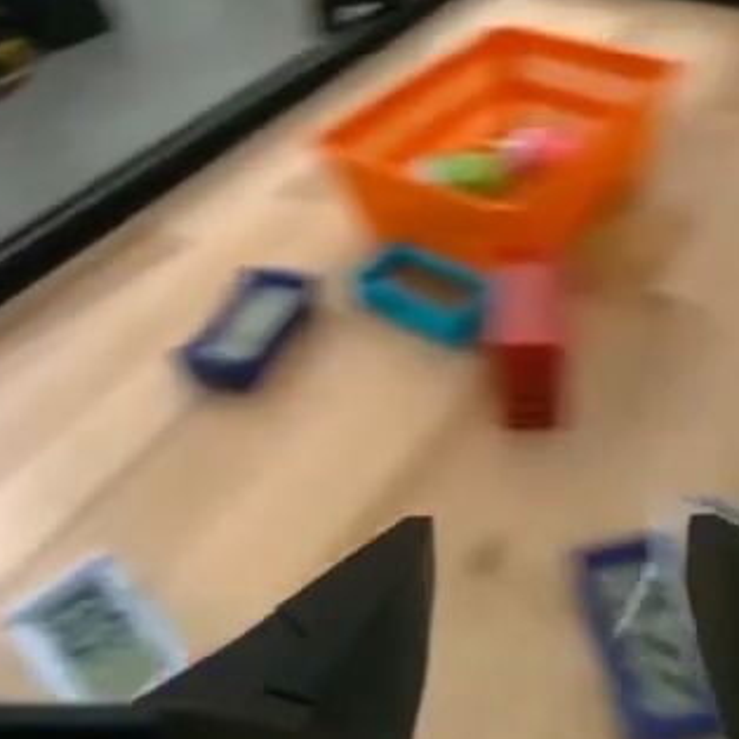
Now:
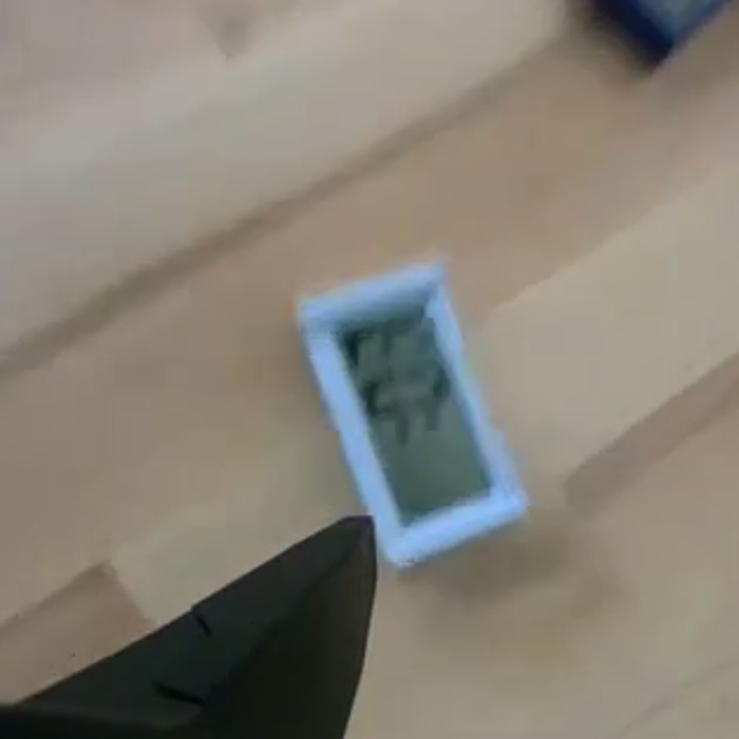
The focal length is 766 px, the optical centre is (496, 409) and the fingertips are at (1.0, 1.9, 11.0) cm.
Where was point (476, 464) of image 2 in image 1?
[156, 658]
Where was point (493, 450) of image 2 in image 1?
[166, 642]
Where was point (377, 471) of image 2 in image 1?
[73, 693]
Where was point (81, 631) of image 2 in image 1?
out of view
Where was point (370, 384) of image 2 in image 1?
[68, 639]
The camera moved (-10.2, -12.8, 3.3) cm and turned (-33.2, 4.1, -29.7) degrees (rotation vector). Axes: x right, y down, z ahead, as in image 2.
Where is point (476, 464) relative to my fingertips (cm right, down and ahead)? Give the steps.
In image 1: (156, 658)
Lens distortion: small
Corrected for the turn = (156, 658) rotated by (33.2, -4.1, 29.7) degrees = (104, -18)
Shift in y = -18 - 464 = -482 px
Pixels from centre = -18 - 409 = -427 px
Depth = (focal length · move down - pixels from centre · move ahead) / shift = (766 · (-12.8) - (-427) · 3.3) / (-482) = (-9804.8 - (-1409.1)) / (-482) = -8395.7 / (-482) = 17.4 cm
Right of the camera = (x - centre x) · depth / focal length = (476 - 496) · 17.4 / 766 = -0.5 cm
Down from the camera = (y - centre y) · depth / focal length = (464 - 409) · 17.4 / 766 = 1.2 cm
From the fingertips = (right, down, depth) - fingertips = (-0.5, 1.2, 17.4) - (1.0, 1.9, 11.0) = (-1.5, -0.7, 6.4) cm
Between the fingers? no
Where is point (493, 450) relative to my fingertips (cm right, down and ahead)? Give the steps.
In image 1: (166, 642)
Lens distortion: small
Corrected for the turn = (166, 642) rotated by (33.2, -4.1, 29.7) degrees = (118, -29)
Shift in y = -29 - 450 = -479 px
Pixels from centre = -29 - 409 = -438 px
Depth = (focal length · move down - pixels from centre · move ahead) / shift = (766 · (-12.8) - (-438) · 3.3) / (-479) = (-9804.8 - (-1445.4)) / (-479) = -8359.4 / (-479) = 17.5 cm
Right of the camera = (x - centre x) · depth / focal length = (493 - 496) · 17.5 / 766 = -0.1 cm
Down from the camera = (y - centre y) · depth / focal length = (450 - 409) · 17.5 / 766 = 0.9 cm
From the fingertips = (right, down, depth) - fingertips = (-0.1, 0.9, 17.5) - (1.0, 1.9, 11.0) = (-1.1, -1.0, 6.5) cm
Between the fingers? no
